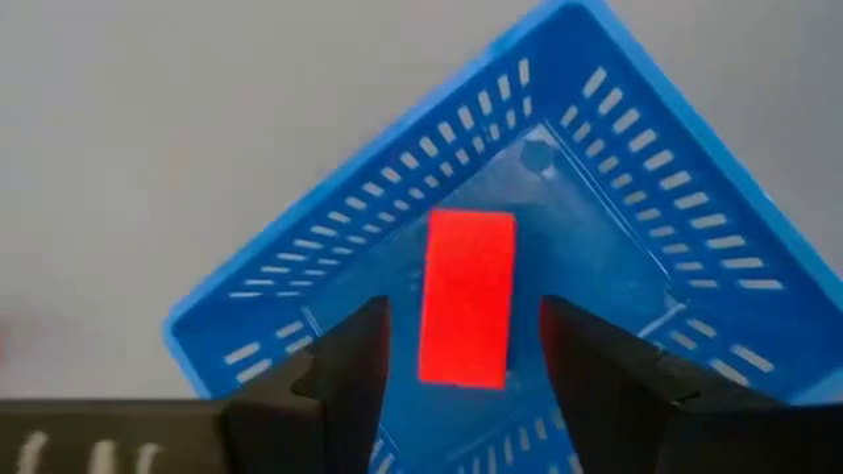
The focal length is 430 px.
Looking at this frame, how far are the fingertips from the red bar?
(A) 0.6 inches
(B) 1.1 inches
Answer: (B)
